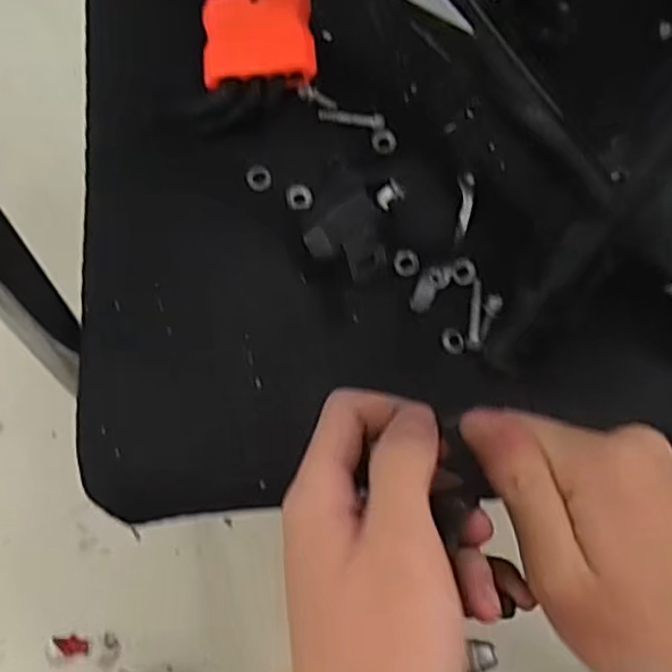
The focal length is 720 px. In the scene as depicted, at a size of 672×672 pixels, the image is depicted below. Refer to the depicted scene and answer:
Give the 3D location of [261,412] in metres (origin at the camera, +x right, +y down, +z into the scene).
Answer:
(-0.034, 0.035, 0.328)

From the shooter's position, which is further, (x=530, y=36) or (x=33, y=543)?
(x=33, y=543)

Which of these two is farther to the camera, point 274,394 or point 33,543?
point 33,543

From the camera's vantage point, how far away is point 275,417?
32.9 centimetres

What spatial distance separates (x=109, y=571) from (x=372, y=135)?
1.869ft

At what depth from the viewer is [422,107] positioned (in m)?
0.373

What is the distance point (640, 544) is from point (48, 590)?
0.667m

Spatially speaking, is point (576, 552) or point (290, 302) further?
point (290, 302)

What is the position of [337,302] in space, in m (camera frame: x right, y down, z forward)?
(0.001, -0.016, 0.339)

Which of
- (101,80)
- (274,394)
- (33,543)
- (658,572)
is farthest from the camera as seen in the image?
(33,543)

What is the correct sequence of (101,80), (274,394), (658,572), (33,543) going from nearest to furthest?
(658,572), (274,394), (101,80), (33,543)

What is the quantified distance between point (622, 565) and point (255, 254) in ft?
0.662

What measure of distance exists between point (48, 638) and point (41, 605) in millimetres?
33

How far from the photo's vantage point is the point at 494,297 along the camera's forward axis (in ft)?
1.136

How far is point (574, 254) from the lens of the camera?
0.317m

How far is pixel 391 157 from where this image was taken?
0.364 metres

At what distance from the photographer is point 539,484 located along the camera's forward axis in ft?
0.791

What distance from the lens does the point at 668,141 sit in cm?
29.1

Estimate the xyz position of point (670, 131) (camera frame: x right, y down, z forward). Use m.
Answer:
(0.131, -0.080, 0.290)

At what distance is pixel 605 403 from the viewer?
36.1 centimetres

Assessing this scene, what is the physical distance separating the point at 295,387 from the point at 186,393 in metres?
0.051

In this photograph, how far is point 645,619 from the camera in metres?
0.228

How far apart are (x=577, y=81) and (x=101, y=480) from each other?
0.953 ft
